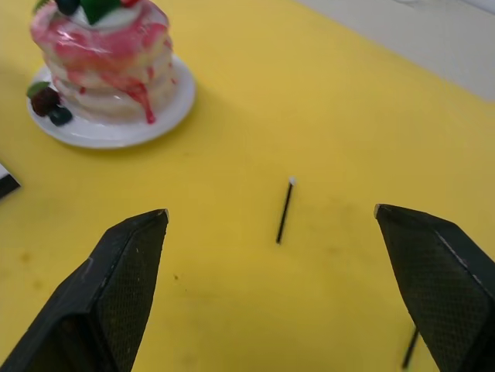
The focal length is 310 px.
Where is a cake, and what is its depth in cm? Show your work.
Pixel: (105, 48)
Edges: (45, 62), (172, 62)
Size in the image = 172 - 45 = 127 px
Physical size ≈ 7.6 cm
Depth = focal length * physical size / size in the image = 310 * 7.6 / 127 = 18.6 cm
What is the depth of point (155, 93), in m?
0.206
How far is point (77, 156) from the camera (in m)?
0.206
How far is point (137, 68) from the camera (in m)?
0.185
